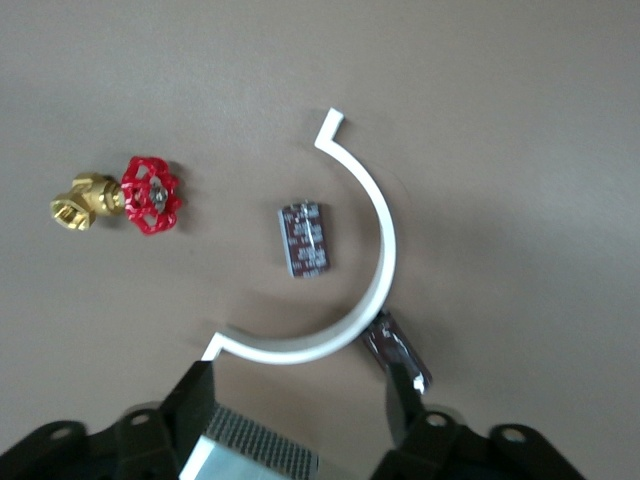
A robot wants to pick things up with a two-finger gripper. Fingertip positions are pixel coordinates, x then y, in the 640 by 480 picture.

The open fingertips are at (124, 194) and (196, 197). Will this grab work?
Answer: Yes

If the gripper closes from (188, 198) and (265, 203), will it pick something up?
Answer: No

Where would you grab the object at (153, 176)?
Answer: [[149, 130], [166, 252]]

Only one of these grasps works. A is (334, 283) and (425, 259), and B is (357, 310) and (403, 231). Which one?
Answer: A

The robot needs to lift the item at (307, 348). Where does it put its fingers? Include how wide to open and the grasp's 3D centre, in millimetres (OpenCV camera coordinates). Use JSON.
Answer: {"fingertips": [[353, 283], [392, 303]], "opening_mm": 32, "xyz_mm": [36, 36, 280]}

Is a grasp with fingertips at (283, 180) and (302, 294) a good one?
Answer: Yes

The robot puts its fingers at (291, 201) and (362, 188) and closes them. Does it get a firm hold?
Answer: No

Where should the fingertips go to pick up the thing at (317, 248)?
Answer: [[271, 242], [340, 231]]

